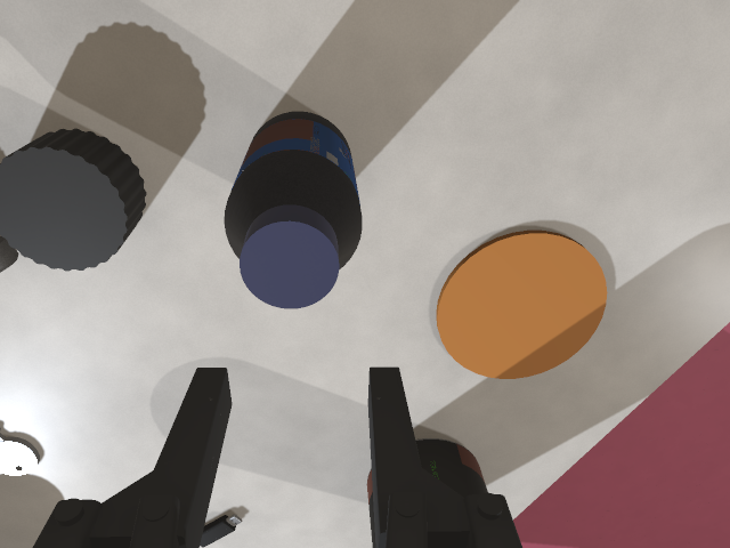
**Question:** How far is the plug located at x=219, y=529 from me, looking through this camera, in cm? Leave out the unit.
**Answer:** 36

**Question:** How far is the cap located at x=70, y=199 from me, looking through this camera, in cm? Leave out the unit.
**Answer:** 23

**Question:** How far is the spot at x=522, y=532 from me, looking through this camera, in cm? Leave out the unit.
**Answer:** 145

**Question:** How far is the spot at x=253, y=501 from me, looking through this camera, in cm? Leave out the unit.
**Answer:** 36

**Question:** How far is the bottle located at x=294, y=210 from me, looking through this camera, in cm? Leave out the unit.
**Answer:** 17

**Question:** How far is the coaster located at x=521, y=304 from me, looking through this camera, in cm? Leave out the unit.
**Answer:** 30

